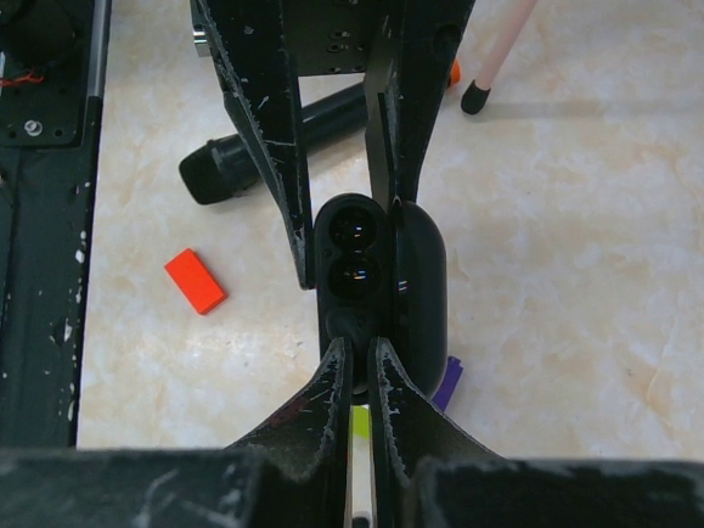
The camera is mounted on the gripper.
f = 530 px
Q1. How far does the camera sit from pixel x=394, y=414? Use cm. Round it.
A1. 9 cm

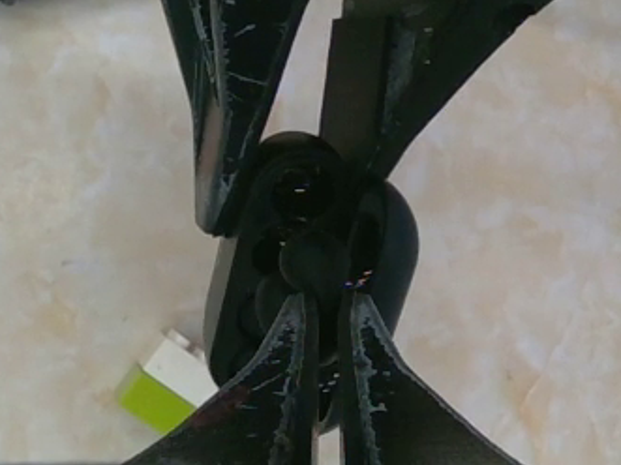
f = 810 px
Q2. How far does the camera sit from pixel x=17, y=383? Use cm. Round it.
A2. 41 cm

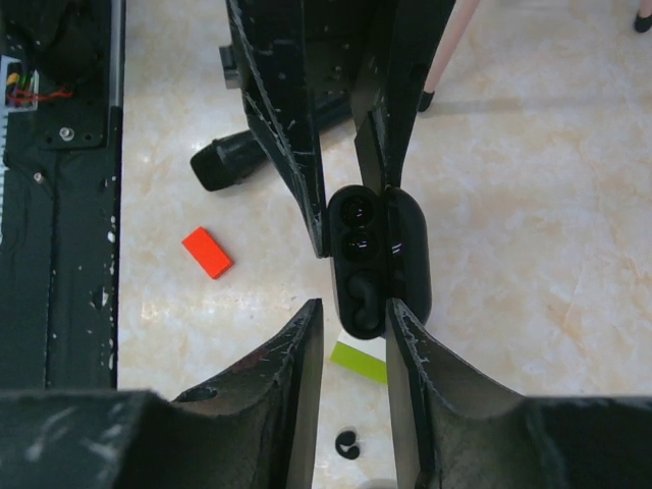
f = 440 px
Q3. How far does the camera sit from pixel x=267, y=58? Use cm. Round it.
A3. 15 cm

